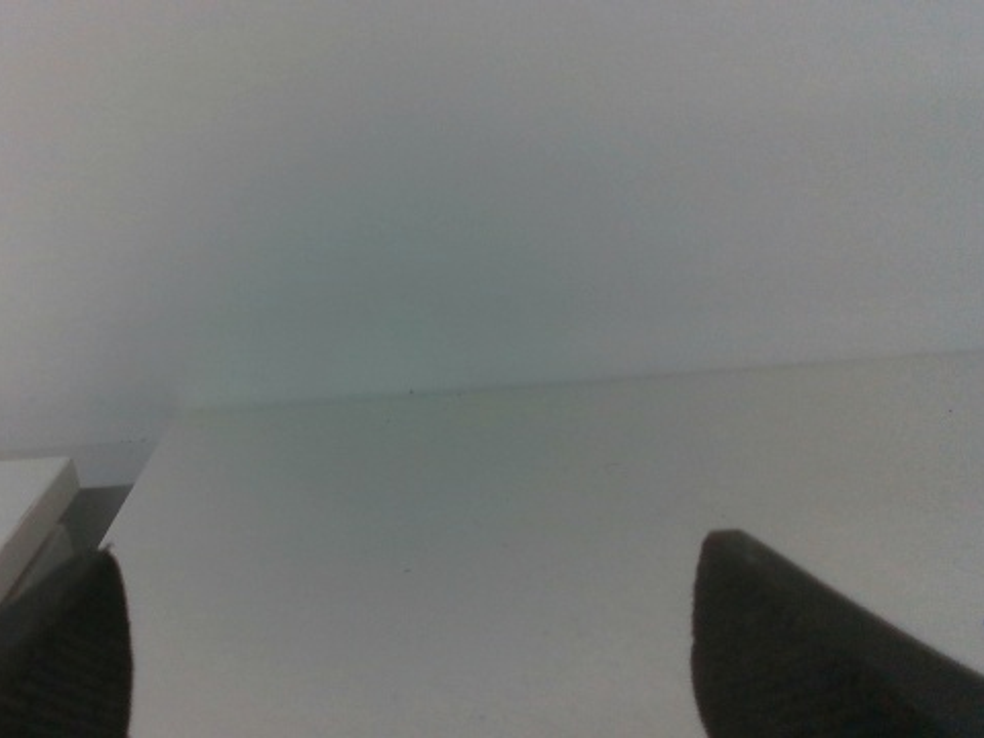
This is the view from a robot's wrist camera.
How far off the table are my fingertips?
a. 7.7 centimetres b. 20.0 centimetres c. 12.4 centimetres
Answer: b.
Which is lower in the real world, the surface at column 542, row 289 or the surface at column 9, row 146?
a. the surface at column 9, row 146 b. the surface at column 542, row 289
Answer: b.
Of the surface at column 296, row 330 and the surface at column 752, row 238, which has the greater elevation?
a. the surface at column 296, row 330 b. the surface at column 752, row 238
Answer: b.
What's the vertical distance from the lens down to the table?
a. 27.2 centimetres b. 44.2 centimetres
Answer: a.
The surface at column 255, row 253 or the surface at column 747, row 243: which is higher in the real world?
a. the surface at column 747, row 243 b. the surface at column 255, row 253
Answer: b.
